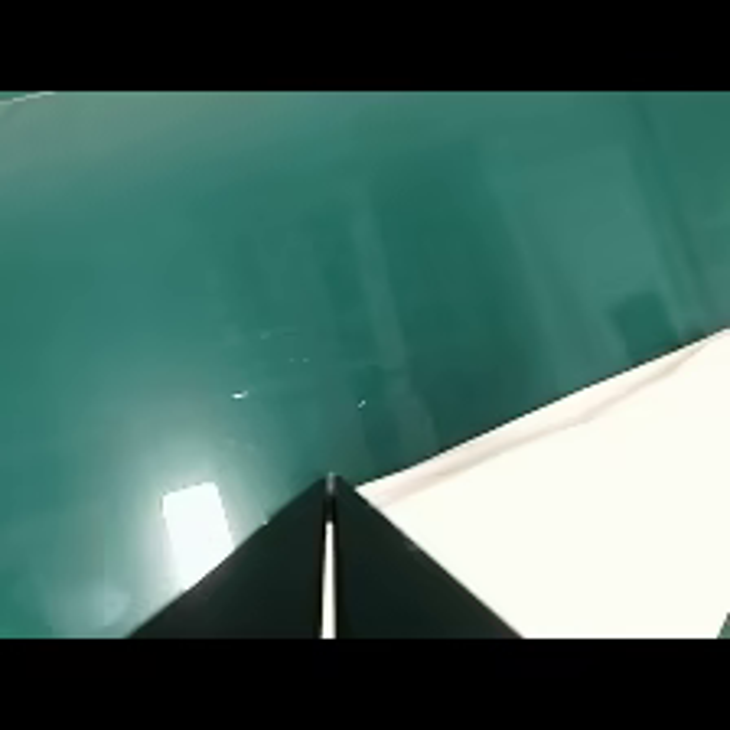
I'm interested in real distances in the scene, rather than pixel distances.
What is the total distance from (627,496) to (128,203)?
37.0 centimetres

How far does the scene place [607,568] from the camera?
1.515ft

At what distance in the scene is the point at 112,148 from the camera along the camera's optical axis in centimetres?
53.1

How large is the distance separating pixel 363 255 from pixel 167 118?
0.17m

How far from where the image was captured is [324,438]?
1.609ft

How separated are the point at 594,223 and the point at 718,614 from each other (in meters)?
0.26

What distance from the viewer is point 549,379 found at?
0.50 meters

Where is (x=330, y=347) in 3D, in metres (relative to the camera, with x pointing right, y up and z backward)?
(-0.006, 0.020, -0.502)

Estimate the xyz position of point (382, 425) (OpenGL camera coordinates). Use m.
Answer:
(0.027, -0.030, -0.493)

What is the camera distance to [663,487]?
0.47 meters

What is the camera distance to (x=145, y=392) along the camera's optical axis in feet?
1.61

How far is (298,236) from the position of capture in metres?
0.52

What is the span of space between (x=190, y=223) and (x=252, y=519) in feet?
0.65

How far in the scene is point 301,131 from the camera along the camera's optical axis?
53.8cm

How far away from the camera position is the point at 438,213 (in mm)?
527

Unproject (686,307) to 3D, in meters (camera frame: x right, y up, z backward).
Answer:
(0.225, 0.045, -0.509)

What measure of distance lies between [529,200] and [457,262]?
6.7cm

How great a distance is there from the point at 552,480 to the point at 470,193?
0.20m
